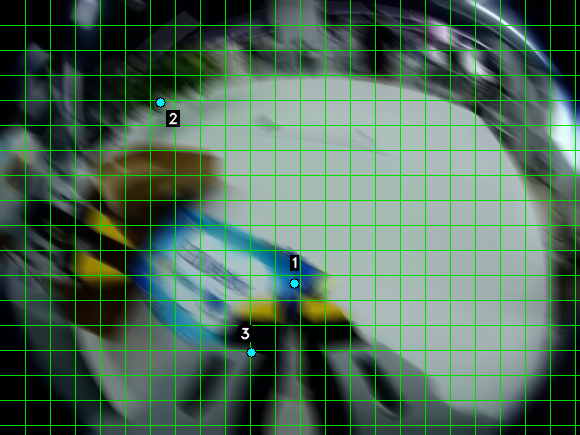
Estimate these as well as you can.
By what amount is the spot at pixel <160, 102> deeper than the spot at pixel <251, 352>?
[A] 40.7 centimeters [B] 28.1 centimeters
A
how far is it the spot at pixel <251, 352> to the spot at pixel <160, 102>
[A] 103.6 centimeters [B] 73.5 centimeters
B
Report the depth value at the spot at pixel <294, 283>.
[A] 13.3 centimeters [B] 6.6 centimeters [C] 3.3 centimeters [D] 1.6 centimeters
A
